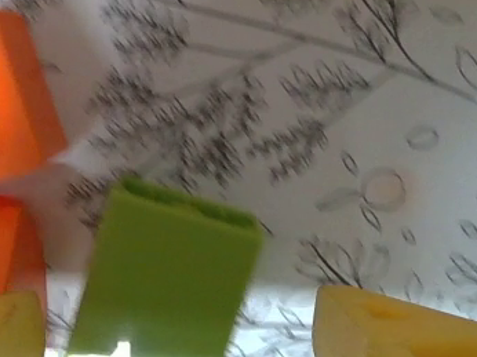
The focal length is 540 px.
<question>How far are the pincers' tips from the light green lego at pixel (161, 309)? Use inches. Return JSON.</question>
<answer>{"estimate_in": 0.5}</answer>
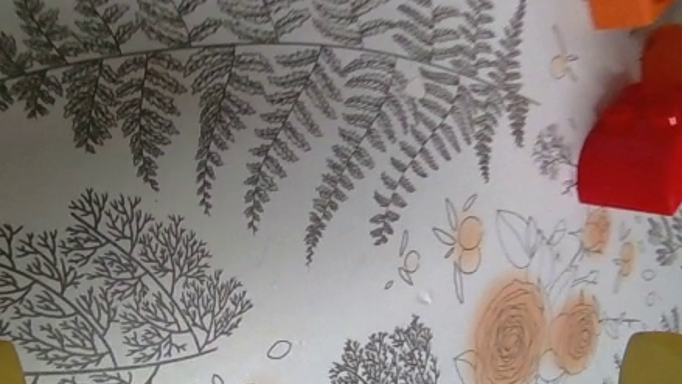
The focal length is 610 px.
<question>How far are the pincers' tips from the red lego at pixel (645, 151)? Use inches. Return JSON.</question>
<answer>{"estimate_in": 6.0}</answer>
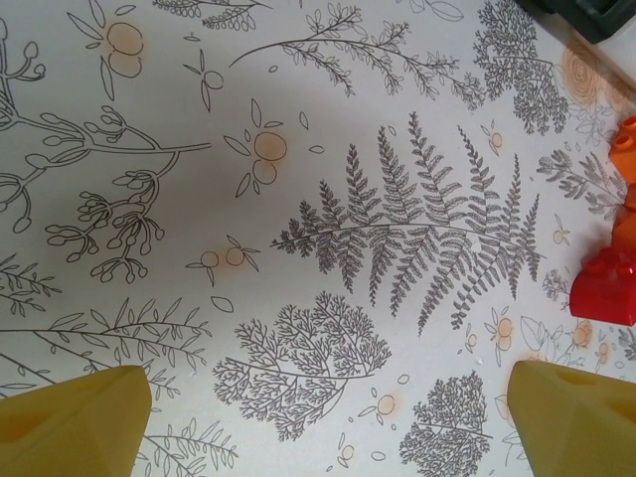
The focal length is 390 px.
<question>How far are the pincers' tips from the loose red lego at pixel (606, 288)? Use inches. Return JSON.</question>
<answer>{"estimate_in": 7.9}</answer>
